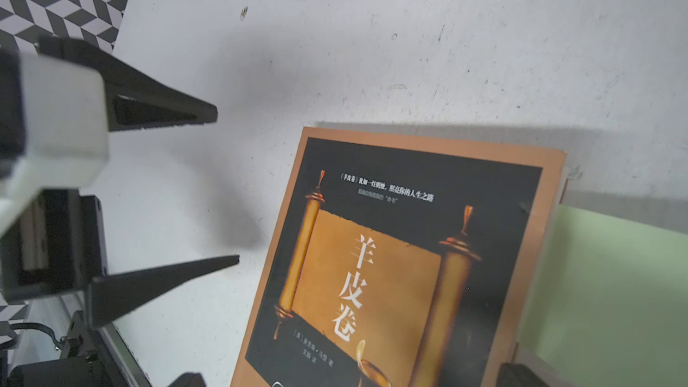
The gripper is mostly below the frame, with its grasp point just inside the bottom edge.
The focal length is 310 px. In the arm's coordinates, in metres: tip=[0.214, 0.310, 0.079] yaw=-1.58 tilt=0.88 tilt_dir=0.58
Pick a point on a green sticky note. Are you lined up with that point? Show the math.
Green sticky note: pixel (656, 298)
Where the gripper would land, going straight down: (390, 342)
Offset right in the image: about 0.091 m
Offset up in the image: about 0.022 m
Image right, in the arm's axes = (cos(yaw), sin(yaw)) = (cos(-1.58), sin(-1.58)) = (-0.009, -1.000)
Image up, in the arm's axes = (-sin(yaw), cos(yaw)) = (1.000, -0.009)
Move = offset right * image right + offset up * image up = 0.091 * (-0.009, -1.000) + 0.022 * (1.000, -0.009) = (0.021, -0.091) m
New position = tip + move = (0.214, 0.310) + (0.021, -0.091) = (0.235, 0.219) m
Distance to move = sqrt(0.021^2 + (-0.091)^2) = 0.093 m
Lined up (within 0.02 m)? 0.093 >= 0.02, so no
